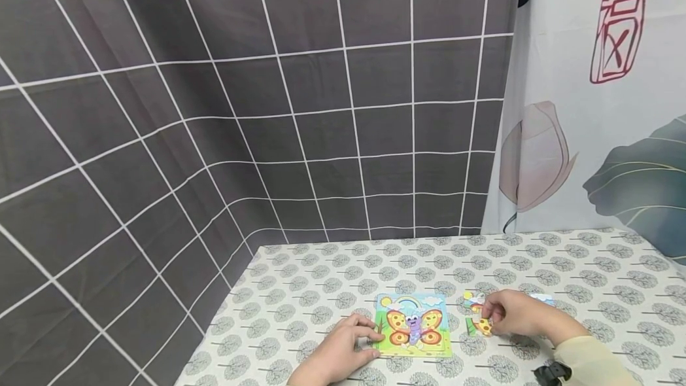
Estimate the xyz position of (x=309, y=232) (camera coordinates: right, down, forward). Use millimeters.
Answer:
(-97, 128, 903)

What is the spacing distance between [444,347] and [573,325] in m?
0.220

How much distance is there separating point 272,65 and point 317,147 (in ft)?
0.670

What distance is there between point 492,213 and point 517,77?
357 mm

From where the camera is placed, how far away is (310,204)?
83.3cm

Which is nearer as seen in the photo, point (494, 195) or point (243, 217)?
point (494, 195)

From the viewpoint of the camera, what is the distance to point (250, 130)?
680 mm

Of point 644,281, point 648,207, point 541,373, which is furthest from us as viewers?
point 648,207

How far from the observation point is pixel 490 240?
0.780 m

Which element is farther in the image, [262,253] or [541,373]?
[262,253]

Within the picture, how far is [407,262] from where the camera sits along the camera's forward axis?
2.533 feet

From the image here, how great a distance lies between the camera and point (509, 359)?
1.711ft

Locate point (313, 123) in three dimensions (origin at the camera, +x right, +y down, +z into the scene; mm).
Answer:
(-63, -165, 661)

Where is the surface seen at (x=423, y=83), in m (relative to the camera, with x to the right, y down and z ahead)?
(0.159, -0.240, 0.593)

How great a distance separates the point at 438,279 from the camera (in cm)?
70.5

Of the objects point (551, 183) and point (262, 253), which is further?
point (262, 253)

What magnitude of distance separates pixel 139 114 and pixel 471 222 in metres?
0.774

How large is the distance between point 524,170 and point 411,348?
486mm

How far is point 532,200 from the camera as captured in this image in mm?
716

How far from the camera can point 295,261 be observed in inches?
33.36

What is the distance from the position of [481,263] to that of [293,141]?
0.546m

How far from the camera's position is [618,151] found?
61.9 cm

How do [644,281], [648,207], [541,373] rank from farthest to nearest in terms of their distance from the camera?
1. [648,207]
2. [644,281]
3. [541,373]
